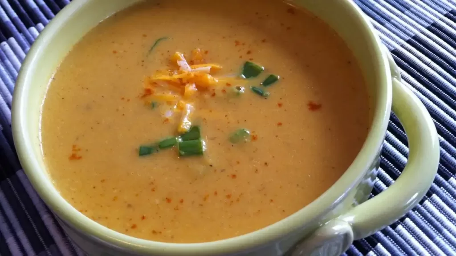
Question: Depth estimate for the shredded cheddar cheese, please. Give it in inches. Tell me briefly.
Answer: Looks like 10.7 inches.

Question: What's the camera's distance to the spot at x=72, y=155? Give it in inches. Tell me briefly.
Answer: That's 10.0 inches.

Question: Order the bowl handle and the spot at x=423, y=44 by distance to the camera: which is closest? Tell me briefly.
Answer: The bowl handle sits closer.

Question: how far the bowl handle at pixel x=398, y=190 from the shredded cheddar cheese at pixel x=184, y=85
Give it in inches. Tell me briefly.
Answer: Estimated: 3.6 inches.

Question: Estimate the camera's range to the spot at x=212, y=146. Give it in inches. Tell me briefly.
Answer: The depth is 9.9 inches.

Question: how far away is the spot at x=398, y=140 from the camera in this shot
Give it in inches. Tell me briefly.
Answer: Depth: 11.3 inches.

